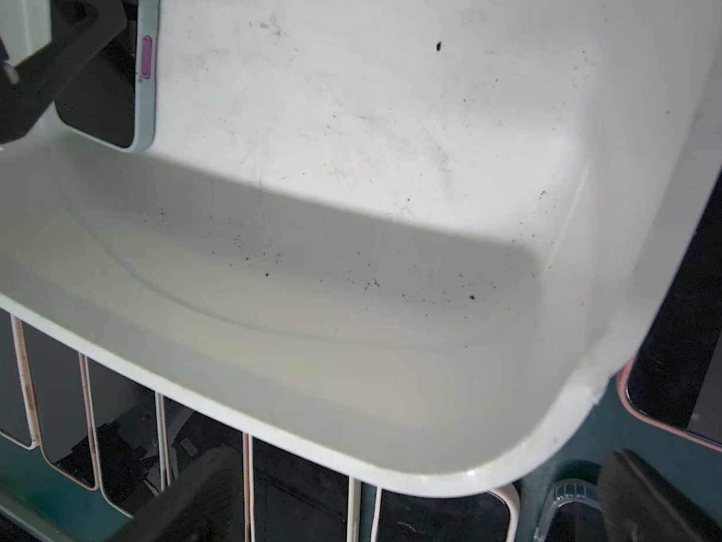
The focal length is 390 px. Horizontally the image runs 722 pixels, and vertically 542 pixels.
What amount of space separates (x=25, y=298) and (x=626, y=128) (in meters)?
0.268

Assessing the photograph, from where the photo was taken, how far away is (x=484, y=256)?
0.178 meters

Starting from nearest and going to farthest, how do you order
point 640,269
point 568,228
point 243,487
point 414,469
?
point 640,269 < point 414,469 < point 568,228 < point 243,487

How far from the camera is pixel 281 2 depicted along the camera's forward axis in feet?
0.642

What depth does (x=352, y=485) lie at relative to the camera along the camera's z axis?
0.238 m

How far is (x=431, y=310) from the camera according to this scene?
0.631 ft

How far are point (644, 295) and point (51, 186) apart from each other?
29.9cm

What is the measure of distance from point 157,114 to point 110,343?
13.3cm

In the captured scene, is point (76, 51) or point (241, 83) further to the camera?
point (241, 83)

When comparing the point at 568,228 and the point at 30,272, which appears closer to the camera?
the point at 568,228

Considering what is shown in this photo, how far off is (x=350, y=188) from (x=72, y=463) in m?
0.359

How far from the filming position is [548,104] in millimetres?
152

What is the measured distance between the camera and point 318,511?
25.5 centimetres

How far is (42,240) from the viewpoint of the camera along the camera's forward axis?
0.235m

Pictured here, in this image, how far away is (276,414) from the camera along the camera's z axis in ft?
0.485

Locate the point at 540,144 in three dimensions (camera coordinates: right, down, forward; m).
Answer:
(0.077, -0.050, 0.157)

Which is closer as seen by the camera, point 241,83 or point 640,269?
point 640,269

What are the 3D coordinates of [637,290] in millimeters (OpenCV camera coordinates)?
(70, 5, 91)

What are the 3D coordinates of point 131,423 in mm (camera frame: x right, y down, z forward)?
(-169, 106, 325)

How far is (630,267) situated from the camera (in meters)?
0.095

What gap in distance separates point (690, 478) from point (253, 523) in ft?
0.856

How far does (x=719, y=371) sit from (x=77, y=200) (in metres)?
0.334

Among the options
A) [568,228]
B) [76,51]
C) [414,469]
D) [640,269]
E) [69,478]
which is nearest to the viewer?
[640,269]
